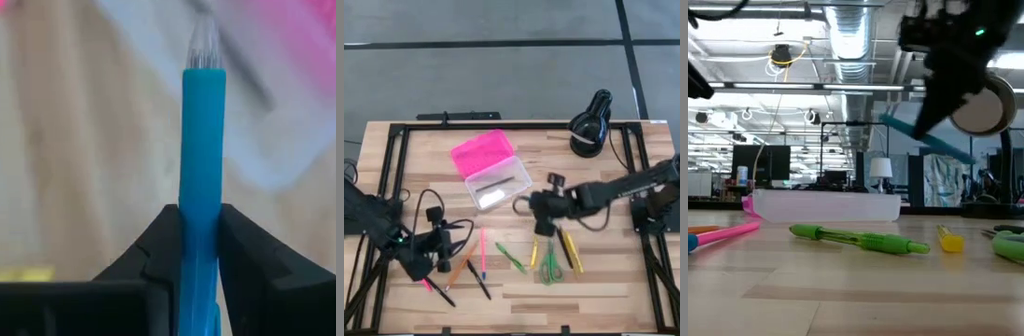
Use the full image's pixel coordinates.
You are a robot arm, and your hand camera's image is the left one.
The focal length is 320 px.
How far is the slim blue pen near (200, 141) from me, looking through this camera, in inches? Format: JSON
Answer:
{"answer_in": 3.6}
Is it an upward or downward move in the gripper's image to point at the slim blue pen near (200, 141)? Format: JSON
Answer:
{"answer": "up"}
